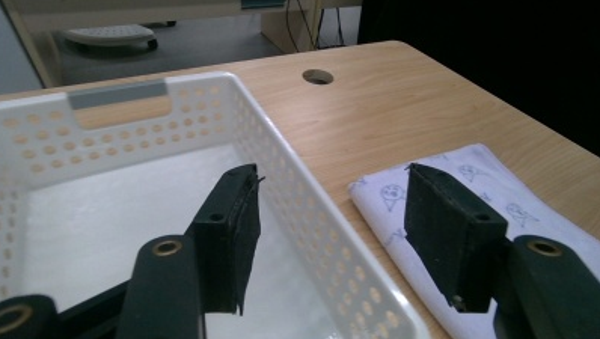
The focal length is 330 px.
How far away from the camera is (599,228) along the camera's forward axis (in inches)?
13.18

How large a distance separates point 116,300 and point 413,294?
0.808 feet

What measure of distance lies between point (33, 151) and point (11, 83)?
1.20 m

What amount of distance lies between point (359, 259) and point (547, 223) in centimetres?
22.0

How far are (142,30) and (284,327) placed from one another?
6.040 ft

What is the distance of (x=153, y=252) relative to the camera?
2.56 inches

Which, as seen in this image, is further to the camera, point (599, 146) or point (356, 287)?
point (599, 146)

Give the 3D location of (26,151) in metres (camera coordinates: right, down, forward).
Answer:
(-0.232, -0.015, 0.274)

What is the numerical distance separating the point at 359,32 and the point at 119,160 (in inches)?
54.25

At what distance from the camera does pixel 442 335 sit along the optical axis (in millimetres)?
238

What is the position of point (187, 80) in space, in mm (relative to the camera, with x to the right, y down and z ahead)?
(-106, -84, 307)

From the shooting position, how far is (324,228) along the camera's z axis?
0.22m

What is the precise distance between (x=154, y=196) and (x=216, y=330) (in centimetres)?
14.1

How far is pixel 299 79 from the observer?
1.633 ft

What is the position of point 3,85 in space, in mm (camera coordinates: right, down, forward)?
(-1029, -293, 1126)

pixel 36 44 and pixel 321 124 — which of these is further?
pixel 36 44

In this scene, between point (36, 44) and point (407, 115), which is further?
point (36, 44)

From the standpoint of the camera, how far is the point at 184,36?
6.221 feet

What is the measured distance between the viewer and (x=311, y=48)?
167.7 centimetres

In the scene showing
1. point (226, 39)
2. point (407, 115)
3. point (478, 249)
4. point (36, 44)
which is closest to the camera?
point (478, 249)

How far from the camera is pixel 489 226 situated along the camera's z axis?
0.228 ft

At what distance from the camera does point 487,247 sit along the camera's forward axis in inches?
2.79

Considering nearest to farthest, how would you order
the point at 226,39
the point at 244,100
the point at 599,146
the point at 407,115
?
the point at 244,100
the point at 407,115
the point at 599,146
the point at 226,39
